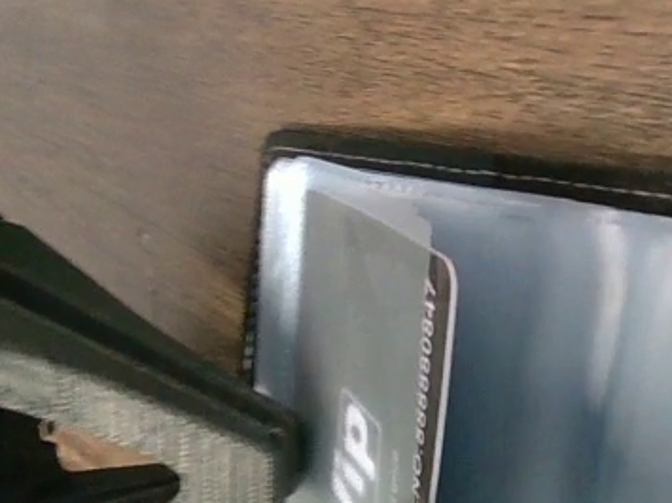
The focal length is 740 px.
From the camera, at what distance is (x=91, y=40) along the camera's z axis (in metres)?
0.213

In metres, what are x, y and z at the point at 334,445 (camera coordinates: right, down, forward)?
(0.000, 0.032, 0.120)

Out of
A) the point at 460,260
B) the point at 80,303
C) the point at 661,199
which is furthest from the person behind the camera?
the point at 80,303

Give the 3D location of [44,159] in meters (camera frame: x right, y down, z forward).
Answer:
(-0.089, -0.028, 0.239)

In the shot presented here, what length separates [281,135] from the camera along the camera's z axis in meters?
0.148

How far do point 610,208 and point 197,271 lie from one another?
105mm

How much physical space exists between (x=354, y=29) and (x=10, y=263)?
0.073 m

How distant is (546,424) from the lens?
0.331 feet

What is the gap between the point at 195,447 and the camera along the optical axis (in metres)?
0.113

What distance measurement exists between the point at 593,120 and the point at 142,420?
7.8 cm

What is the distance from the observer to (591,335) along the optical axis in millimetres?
95

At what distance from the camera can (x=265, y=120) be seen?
15.3 centimetres

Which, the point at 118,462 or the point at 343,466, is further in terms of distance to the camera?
the point at 118,462

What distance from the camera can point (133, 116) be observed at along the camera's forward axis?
195mm

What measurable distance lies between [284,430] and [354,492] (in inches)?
0.59

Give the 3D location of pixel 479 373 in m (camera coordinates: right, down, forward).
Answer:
(0.022, 0.018, 0.109)

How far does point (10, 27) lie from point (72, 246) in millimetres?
85

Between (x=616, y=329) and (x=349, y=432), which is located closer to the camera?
(x=616, y=329)

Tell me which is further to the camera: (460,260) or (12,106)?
(12,106)

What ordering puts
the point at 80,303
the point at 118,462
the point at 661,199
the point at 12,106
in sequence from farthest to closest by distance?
1. the point at 12,106
2. the point at 118,462
3. the point at 80,303
4. the point at 661,199

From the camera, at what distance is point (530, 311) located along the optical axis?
0.102 m

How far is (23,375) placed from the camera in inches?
4.30

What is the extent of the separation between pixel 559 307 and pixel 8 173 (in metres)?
0.220
